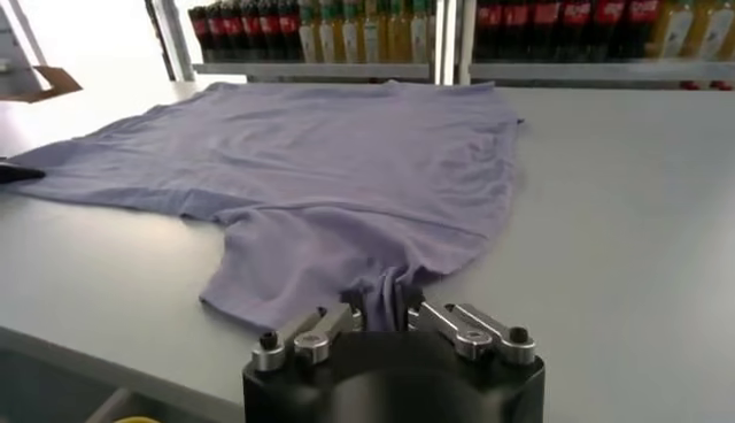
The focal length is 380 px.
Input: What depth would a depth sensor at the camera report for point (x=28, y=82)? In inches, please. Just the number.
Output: 105.7
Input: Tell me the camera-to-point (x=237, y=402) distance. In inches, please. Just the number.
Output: 8.0
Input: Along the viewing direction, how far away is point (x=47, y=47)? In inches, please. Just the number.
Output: 100.1
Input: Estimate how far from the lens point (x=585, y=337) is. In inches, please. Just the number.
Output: 8.5
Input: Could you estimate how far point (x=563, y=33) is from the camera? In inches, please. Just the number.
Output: 38.6
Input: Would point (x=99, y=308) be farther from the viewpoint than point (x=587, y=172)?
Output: no
